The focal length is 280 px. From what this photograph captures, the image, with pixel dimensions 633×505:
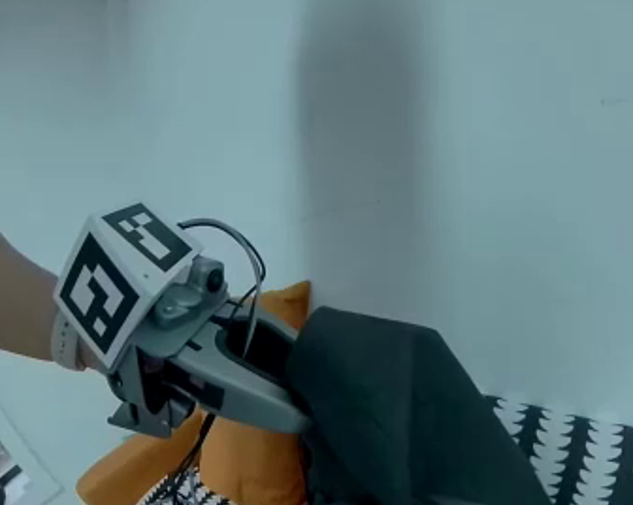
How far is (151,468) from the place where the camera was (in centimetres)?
65.3

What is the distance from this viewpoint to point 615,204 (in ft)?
0.628

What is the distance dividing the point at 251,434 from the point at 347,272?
1.269 feet

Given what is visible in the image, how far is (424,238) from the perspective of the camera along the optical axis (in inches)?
14.66

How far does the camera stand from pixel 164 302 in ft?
0.635

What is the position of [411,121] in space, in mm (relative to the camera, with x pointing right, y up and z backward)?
(111, 174, -360)

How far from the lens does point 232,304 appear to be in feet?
0.806

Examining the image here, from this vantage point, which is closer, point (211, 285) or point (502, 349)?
point (211, 285)

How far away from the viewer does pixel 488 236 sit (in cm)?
30.5

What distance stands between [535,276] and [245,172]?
591 millimetres

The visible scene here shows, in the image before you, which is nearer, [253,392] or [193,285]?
[253,392]

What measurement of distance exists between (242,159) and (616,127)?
642mm

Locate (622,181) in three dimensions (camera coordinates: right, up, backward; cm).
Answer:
(27.7, 9.6, -18.4)

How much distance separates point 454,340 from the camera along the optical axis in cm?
35.8

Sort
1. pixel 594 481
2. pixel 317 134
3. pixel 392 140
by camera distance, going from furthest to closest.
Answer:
pixel 317 134
pixel 392 140
pixel 594 481

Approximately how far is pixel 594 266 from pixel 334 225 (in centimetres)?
38.2

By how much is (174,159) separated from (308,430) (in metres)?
0.956

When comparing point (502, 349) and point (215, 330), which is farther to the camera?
point (502, 349)

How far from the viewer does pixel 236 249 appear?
742 millimetres

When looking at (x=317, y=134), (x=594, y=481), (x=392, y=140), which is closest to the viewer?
(x=594, y=481)

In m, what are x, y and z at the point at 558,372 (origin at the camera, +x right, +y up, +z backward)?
(0.296, -0.133, -0.245)

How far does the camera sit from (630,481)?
0.383ft

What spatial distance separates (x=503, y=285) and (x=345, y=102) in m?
0.344
